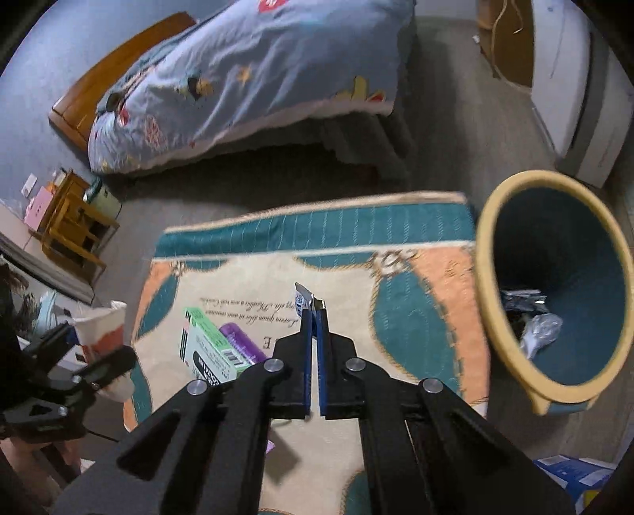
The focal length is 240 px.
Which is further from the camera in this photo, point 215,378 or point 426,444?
point 215,378

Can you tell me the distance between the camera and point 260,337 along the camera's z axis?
0.836ft

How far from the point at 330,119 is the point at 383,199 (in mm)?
226

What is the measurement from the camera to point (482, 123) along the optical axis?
1.842 feet

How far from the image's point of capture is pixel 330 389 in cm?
7.0

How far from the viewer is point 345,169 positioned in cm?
63.9

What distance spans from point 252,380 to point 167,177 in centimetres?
133.9

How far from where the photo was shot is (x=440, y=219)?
23.5 centimetres

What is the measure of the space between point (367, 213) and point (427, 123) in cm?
60.5

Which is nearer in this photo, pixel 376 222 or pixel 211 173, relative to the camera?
pixel 376 222

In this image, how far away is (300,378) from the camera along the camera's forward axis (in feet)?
0.25

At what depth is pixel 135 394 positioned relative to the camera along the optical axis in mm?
273

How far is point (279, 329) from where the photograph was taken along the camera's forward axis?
0.823 feet

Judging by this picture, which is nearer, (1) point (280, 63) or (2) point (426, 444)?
(2) point (426, 444)

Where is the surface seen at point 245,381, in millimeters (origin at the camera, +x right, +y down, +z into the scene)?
(-22, 39, 69)

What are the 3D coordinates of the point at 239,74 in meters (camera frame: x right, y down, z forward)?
(-0.141, -0.353, 0.352)

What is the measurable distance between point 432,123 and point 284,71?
1.811 feet

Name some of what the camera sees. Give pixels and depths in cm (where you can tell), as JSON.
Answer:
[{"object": "bin", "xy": [491, 277], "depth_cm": 16.6}, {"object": "smooth purple tube", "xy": [241, 344], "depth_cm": 23.2}, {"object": "green cardboard box", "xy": [209, 344], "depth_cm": 21.3}, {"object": "wrapper", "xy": [299, 297]}, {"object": "mat", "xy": [416, 317], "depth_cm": 20.6}]
